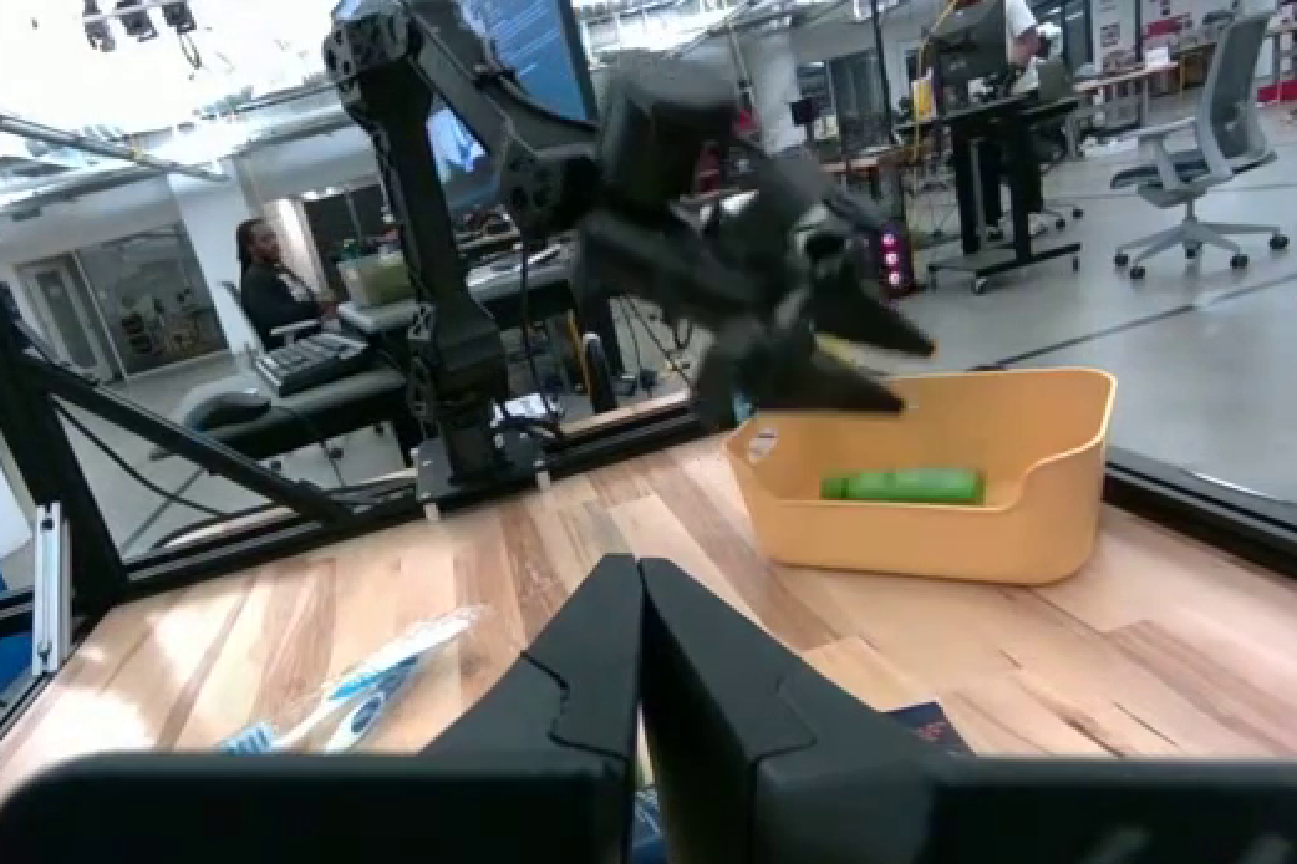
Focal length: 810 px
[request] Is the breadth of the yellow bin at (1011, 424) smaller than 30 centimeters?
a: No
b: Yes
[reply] b
